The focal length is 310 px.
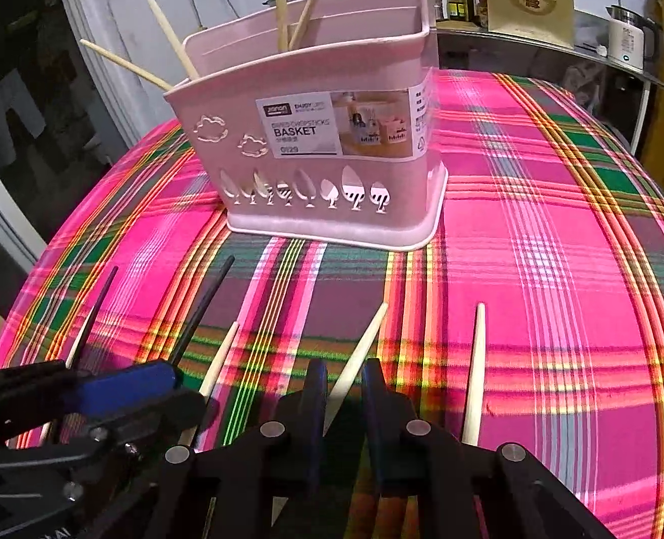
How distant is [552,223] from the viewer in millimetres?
155

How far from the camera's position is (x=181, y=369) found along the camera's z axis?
146mm

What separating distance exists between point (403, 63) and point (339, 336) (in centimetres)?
12.0

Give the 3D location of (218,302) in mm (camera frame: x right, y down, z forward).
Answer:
(-66, 19, 170)

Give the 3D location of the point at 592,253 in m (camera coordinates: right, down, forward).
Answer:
(0.152, -0.013, 0.134)

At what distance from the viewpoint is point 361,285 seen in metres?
0.157

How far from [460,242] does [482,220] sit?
0.079 ft

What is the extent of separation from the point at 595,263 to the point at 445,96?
0.279 m

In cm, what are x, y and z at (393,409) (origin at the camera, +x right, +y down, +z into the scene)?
(1.8, 4.2, 8.5)

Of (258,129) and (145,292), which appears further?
(145,292)

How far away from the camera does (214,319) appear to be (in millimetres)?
164

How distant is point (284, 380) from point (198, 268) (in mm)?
105

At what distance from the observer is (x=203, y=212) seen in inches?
9.55

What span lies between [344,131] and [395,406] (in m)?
0.111

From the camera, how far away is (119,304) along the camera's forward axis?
0.640 feet

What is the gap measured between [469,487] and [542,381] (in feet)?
0.252

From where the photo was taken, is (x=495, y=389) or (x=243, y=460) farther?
(x=495, y=389)

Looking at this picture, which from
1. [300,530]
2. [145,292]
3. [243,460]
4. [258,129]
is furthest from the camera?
[145,292]

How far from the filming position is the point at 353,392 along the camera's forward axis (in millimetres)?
122

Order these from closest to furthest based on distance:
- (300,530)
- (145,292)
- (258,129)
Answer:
1. (300,530)
2. (258,129)
3. (145,292)

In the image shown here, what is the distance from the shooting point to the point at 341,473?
0.100m

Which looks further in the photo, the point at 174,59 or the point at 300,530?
the point at 174,59

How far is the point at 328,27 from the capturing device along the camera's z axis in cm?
12.6
